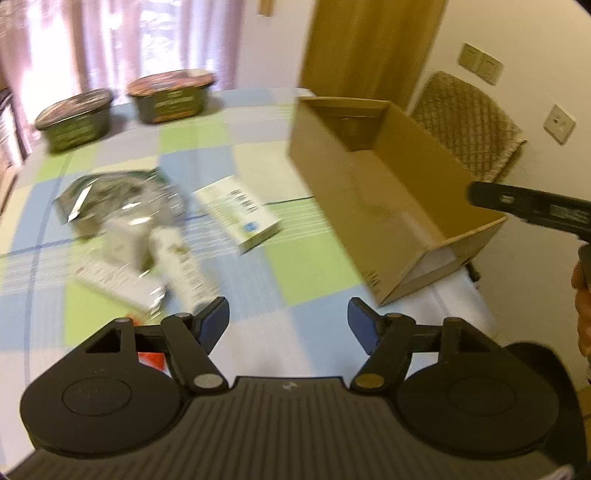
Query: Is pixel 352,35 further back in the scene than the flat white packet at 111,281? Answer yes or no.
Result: Yes
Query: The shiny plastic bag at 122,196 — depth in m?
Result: 0.358 m
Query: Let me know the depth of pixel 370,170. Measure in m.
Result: 0.537 m
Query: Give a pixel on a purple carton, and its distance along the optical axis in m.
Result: I can't find the purple carton in this picture.
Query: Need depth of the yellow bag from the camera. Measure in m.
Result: I don't see any yellow bag in this image.
